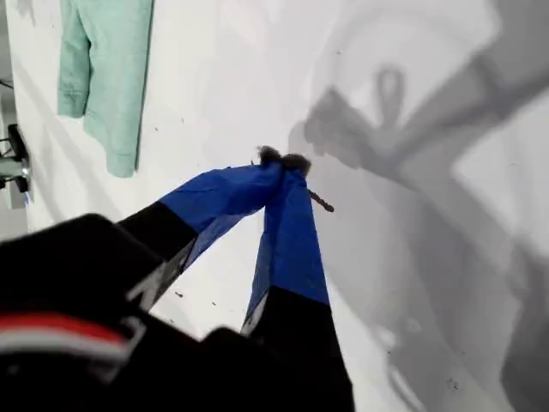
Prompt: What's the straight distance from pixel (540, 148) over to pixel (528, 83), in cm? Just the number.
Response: 1.6

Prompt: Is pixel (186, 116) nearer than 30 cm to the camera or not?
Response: Yep.

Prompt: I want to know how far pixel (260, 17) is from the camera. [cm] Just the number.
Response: 16.0

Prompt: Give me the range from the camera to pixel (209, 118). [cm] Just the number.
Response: 20.1

